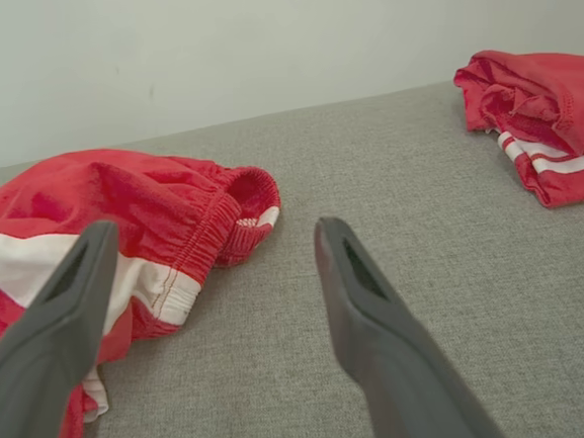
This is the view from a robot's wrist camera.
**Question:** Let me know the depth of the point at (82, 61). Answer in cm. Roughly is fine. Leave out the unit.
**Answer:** 58

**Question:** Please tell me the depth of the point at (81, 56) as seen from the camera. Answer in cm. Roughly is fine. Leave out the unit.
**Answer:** 58

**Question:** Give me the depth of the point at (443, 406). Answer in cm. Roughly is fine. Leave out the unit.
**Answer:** 7

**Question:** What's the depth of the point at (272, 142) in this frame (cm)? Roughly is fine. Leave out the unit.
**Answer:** 40

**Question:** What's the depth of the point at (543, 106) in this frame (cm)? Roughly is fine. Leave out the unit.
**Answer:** 30

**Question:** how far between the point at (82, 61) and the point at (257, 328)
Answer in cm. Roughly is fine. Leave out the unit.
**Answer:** 49

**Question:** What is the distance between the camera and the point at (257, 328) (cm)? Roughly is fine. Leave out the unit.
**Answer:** 23

